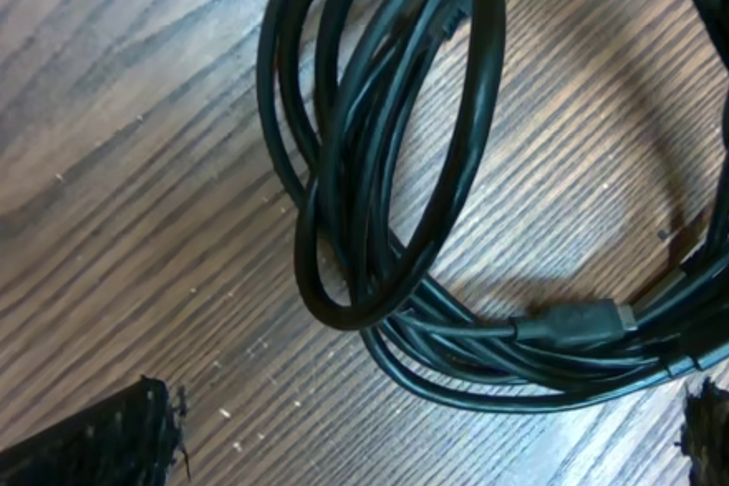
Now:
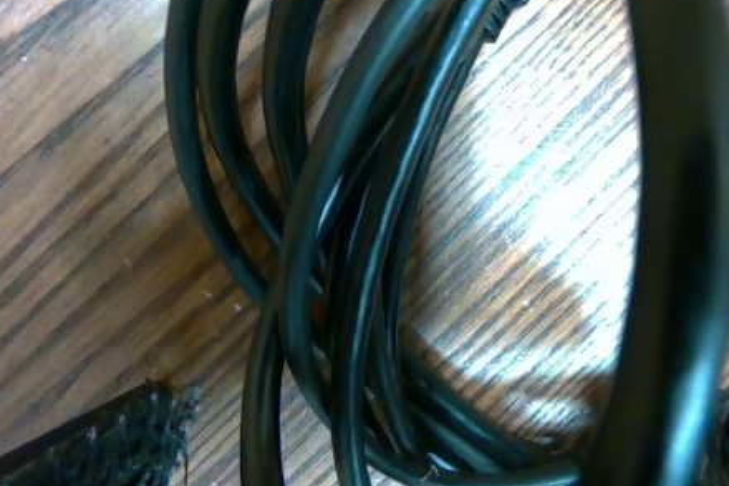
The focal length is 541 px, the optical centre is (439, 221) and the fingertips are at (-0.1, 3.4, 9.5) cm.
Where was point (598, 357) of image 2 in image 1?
[530, 264]
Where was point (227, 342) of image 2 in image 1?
[274, 235]
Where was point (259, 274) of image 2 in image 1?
[300, 184]
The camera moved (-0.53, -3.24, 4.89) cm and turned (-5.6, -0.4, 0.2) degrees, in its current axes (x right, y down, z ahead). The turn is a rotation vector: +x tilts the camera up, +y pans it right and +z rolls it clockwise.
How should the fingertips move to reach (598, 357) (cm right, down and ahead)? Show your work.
Same point in image 1: (530, 264)
Lens distortion: small
With the camera's turn undone = (530, 264) rotated by (5.6, 0.4, -0.2) degrees = (534, 211)
Shift in y = 211 - 357 = -146 px
Pixels from centre = 211 - 221 = -10 px
Depth = (focal length * move down - pixels from centre * move ahead) / shift = (541 * (-3.24) - (-10) * 4.89) / (-146) = (-1752.84 - (-48.9)) / (-146) = -1703.94 / (-146) = 11.7 cm
Right of the camera = (x - centre x) * depth / focal length = (598 - 439) * 11.7 / 541 = 3.4 cm
Down from the camera = (y - centre y) * depth / focal length = (357 - 221) * 11.7 / 541 = 2.9 cm
From the fingertips = (right, down, depth) - fingertips = (3.4, 2.9, 11.7) - (-0.1, 3.4, 9.5) = (3.5, -0.5, 2.2) cm
Between the fingers? no
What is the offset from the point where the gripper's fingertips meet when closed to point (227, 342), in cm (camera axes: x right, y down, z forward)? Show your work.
Same point in image 1: (274, 235)
Lens distortion: small
With the camera's turn undone = (274, 235) rotated by (5.6, 0.4, -0.2) degrees = (278, 183)
Shift in y = 183 - 342 = -159 px
Pixels from centre = 183 - 221 = -38 px
Depth = (focal length * move down - pixels from centre * move ahead) / shift = (541 * (-3.24) - (-38) * 4.89) / (-159) = (-1752.84 - (-185.82)) / (-159) = -1567.02 / (-159) = 9.9 cm
Right of the camera = (x - centre x) * depth / focal length = (227 - 439) * 9.9 / 541 = -3.9 cm
Down from the camera = (y - centre y) * depth / focal length = (342 - 221) * 9.9 / 541 = 2.2 cm
From the fingertips = (right, down, depth) - fingertips = (-3.9, 2.2, 9.9) - (-0.1, 3.4, 9.5) = (-3.8, -1.2, 0.4) cm
Between the fingers? maybe
